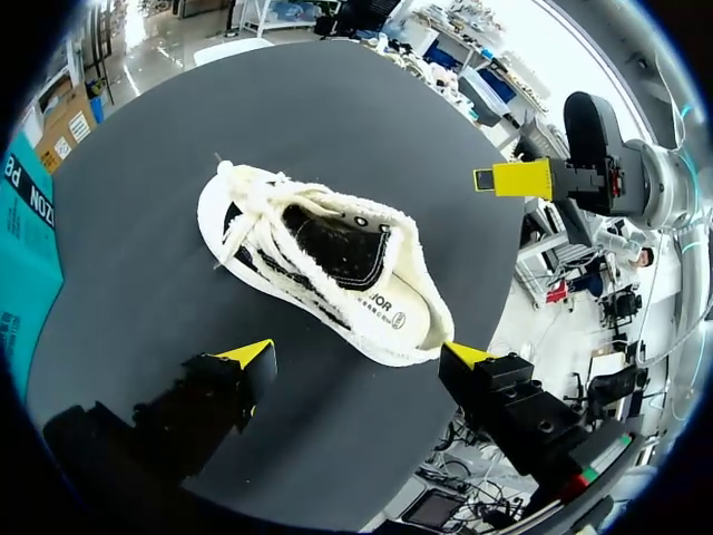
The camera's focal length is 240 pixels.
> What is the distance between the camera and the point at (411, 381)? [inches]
8.6 in
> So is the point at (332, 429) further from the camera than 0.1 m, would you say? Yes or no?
Yes
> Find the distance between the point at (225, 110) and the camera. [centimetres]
24.4 cm
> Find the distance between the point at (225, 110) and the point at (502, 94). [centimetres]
440.8 cm
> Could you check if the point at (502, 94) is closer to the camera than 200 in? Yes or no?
Yes
